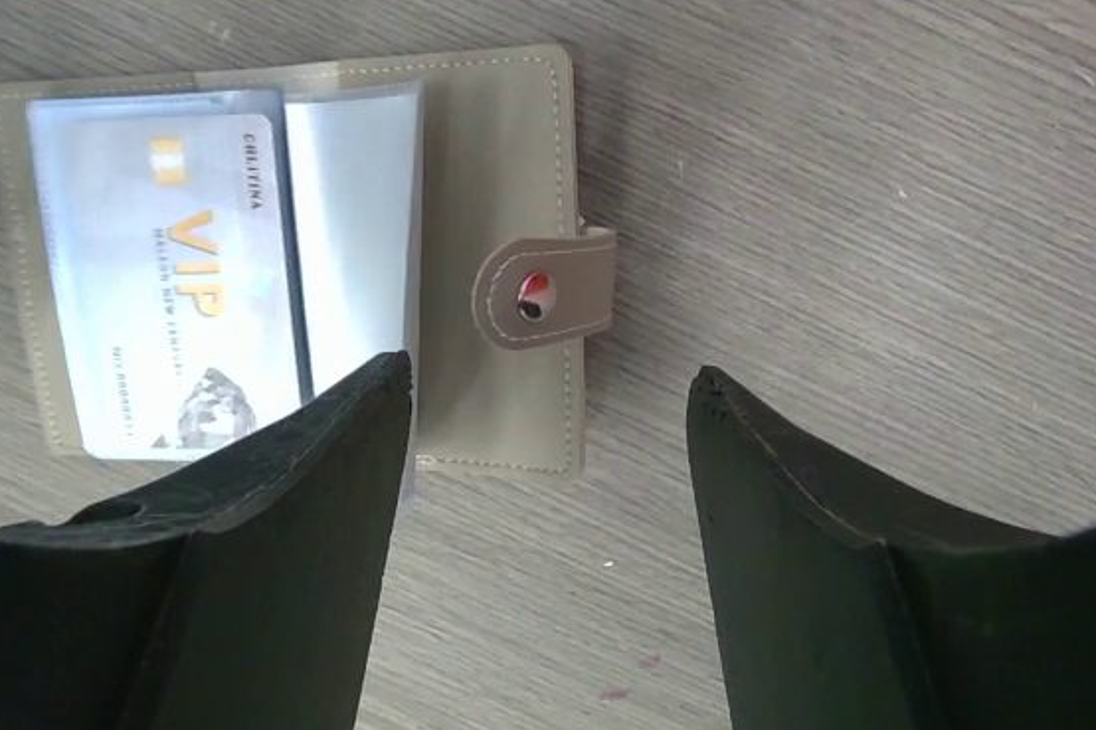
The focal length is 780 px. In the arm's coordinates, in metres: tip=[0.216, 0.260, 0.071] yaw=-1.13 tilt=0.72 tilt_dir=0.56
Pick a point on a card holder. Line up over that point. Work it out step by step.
Card holder: at (513, 270)
Going straight down, the gripper lands at: (555, 354)
Gap right in the image ~ -0.008 m
Gap up in the image ~ 0.020 m
Image right, in the arm's axes = (cos(yaw), sin(yaw)) = (cos(-1.13), sin(-1.13)) = (0.427, -0.904)
Image up, in the arm's axes = (-sin(yaw), cos(yaw)) = (0.904, 0.427)
Move = gap right * image right + gap up * image up = -0.008 * (0.427, -0.904) + 0.020 * (0.904, 0.427) = (0.015, 0.016) m
Goal = tip + move = (0.216, 0.260) + (0.015, 0.016) = (0.231, 0.276) m
Distance to move = sqrt(0.015**2 + 0.016**2) = 0.022 m
Lined up before moving (within 0.02 m)? 0.022 >= 0.02, so no
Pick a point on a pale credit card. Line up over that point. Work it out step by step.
Pale credit card: at (163, 214)
Going straight down, the gripper lands at: (555, 354)
Gap right in the image ~ -0.104 m
Gap up in the image ~ 0.028 m
Image right, in the arm's axes = (cos(yaw), sin(yaw)) = (cos(-1.13), sin(-1.13)) = (0.427, -0.904)
Image up, in the arm's axes = (-sin(yaw), cos(yaw)) = (0.904, 0.427)
Move = gap right * image right + gap up * image up = -0.104 * (0.427, -0.904) + 0.028 * (0.904, 0.427) = (-0.019, 0.106) m
Goal = tip + move = (0.216, 0.260) + (-0.019, 0.106) = (0.197, 0.366) m
Distance to move = sqrt((-0.019)**2 + 0.106**2) = 0.108 m
Lined up before moving (within 0.02 m)? 0.108 >= 0.02, so no
